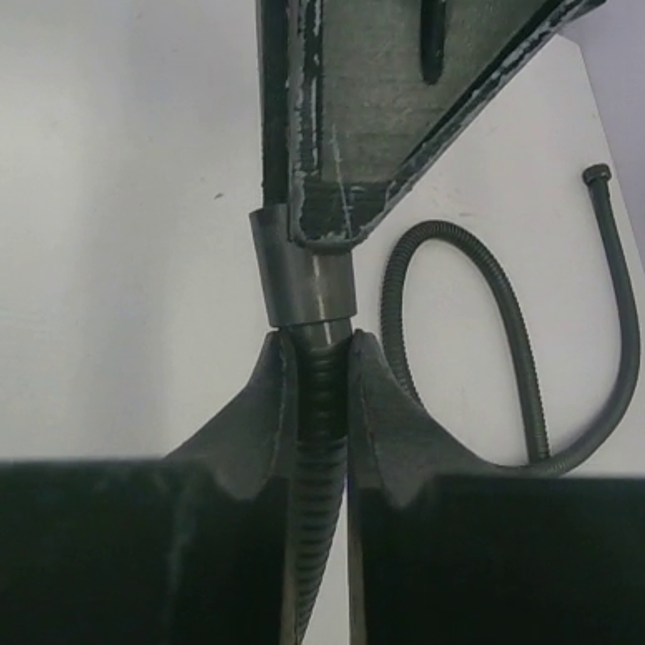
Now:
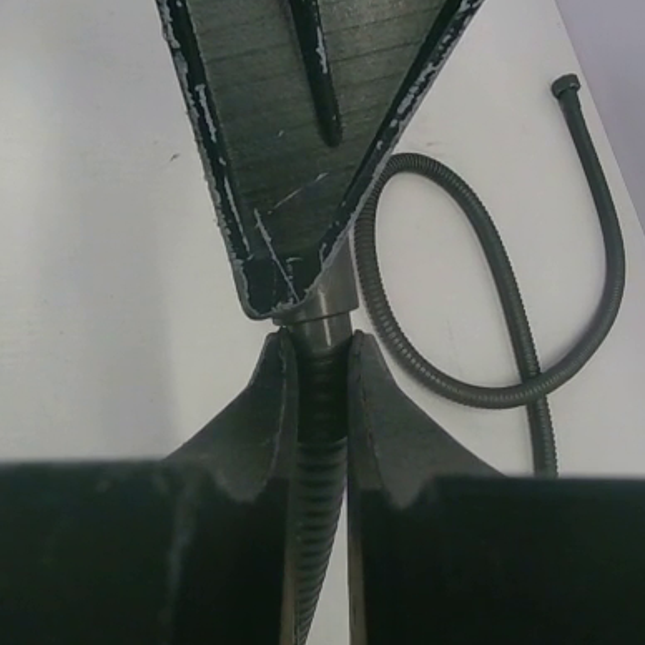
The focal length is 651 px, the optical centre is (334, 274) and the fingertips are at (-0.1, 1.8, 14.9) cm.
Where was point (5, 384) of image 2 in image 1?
[25, 398]
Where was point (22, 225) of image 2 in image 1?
[62, 243]
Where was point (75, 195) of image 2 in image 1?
[116, 220]
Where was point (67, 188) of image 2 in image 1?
[110, 213]
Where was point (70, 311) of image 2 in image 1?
[95, 332]
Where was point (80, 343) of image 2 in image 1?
[100, 364]
